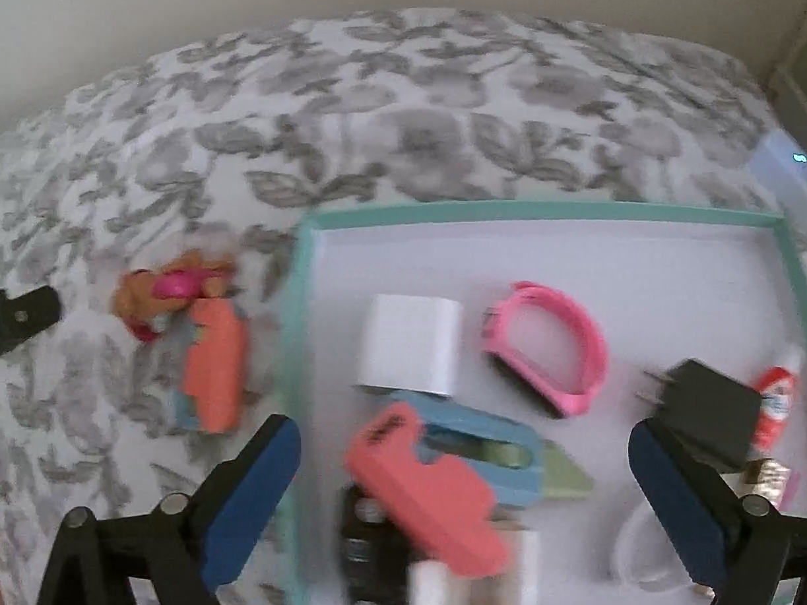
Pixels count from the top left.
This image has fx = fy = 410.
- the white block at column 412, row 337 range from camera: 17.0 cm
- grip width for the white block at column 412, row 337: 4.1 cm
